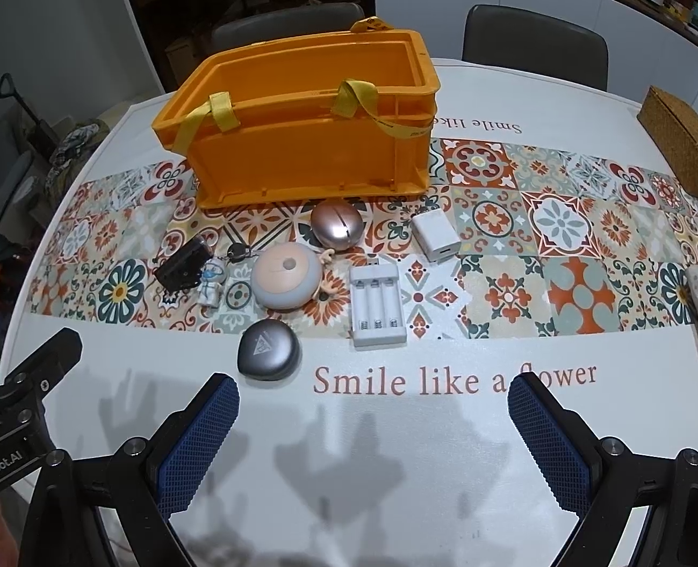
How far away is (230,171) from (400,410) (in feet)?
1.009

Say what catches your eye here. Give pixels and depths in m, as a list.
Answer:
- table [421,450]: 0.248 m
- grey case [267,354]: 0.274 m
- crate [309,139]: 0.305 m

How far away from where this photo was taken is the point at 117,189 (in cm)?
46.7

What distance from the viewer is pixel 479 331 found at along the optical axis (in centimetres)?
29.0

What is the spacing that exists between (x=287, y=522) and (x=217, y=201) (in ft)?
1.184

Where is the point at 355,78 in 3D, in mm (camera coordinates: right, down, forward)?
(4, -282, 393)

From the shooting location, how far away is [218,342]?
31.2 cm

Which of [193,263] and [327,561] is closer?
[327,561]

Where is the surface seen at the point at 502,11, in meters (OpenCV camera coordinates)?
(0.310, -0.580, 0.466)

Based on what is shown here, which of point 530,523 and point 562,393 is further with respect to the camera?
point 562,393

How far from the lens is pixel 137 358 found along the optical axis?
1.024 ft

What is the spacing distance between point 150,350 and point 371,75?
0.441 meters

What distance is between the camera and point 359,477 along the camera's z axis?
24.3cm

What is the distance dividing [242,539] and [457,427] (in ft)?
0.721

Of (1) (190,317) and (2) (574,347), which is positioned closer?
(2) (574,347)

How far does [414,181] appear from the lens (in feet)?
1.179

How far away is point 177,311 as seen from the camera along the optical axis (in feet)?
1.100

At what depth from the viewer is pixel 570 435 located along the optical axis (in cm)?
6.6
